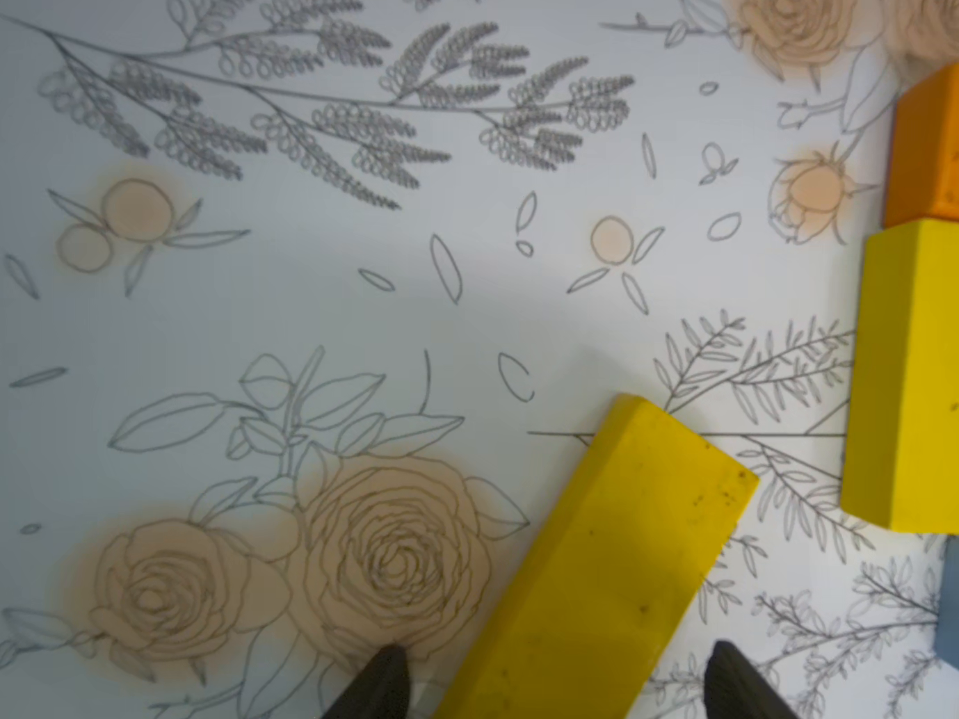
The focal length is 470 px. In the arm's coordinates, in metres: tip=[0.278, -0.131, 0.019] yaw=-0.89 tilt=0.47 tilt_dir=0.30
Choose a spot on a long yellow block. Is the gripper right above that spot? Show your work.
Long yellow block: pixel (598, 586)
Spot straight below the gripper: (549, 667)
Gap right in the picture: about 0.008 m
Gap up in the picture: about 0.018 m
Picture right, in the arm's axes = (cos(yaw), sin(yaw)) = (cos(-0.89), sin(-0.89)) = (0.629, -0.777)
Picture up, in the arm's axes = (-sin(yaw), cos(yaw)) = (0.777, 0.629)
Move = gap right * picture right + gap up * picture up = 0.008 * (0.629, -0.777) + 0.018 * (0.777, 0.629) = (0.019, 0.005) m
Target = tip + move = (0.278, -0.131) + (0.019, 0.005) = (0.297, -0.126) m
Length of the move = sqrt(0.019^2 + 0.005^2) = 0.01965 m
Lined up (within 0.02 m)? 0.01965 < 0.02, so yes
